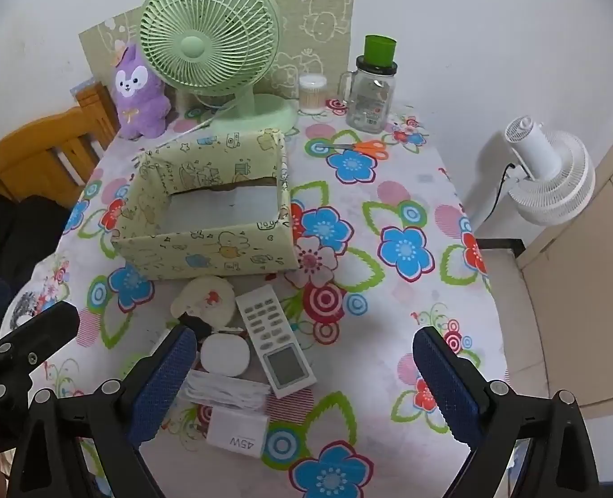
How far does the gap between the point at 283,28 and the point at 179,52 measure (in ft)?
0.83

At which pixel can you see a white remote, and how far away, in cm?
[274, 340], 27.3 cm

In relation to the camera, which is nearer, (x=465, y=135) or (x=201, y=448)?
(x=201, y=448)

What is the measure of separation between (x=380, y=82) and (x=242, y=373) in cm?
46.9

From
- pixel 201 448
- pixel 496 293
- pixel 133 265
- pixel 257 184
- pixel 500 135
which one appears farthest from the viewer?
pixel 496 293

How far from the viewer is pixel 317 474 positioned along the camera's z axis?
21.2cm

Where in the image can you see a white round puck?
[225,355]

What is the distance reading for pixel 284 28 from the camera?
41.2 cm

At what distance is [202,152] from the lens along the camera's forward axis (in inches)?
13.00

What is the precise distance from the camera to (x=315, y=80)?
46.3cm

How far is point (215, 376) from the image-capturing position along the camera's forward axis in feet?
0.79

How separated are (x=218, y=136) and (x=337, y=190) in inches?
7.41

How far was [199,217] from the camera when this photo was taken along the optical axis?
368mm

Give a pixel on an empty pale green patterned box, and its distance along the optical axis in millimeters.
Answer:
(212,255), 274 millimeters

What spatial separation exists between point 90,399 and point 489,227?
54.70 inches

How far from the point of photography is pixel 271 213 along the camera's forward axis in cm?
37.0

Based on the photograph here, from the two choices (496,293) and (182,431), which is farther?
(496,293)

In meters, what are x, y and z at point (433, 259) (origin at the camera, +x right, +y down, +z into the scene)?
(0.170, 0.014, 0.344)

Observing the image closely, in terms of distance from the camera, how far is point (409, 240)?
0.36m

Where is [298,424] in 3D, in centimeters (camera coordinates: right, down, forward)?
(-0.8, 18.0, 24.3)
